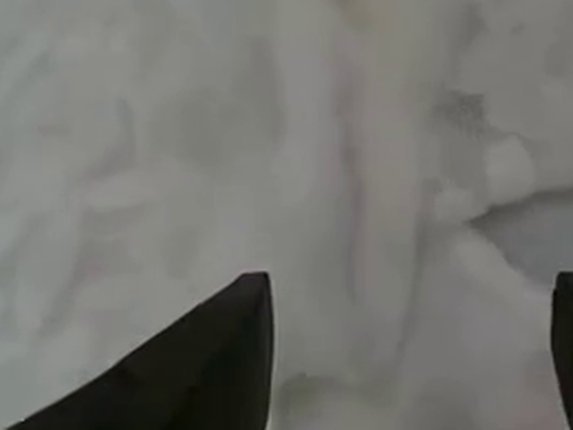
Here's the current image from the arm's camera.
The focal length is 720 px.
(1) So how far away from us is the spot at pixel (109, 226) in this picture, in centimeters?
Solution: 16.0 centimeters from the camera.
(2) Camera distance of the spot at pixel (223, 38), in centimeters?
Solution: Roughly 15.7 centimeters from the viewpoint.
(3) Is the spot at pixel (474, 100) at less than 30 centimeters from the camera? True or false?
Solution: true
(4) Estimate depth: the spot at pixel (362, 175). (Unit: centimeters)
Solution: I'd estimate 14.4 centimeters.
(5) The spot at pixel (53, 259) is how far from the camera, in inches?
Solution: I'd say 6.4 inches.
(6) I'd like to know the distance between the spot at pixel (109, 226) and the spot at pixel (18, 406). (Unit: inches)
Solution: About 1.7 inches apart.
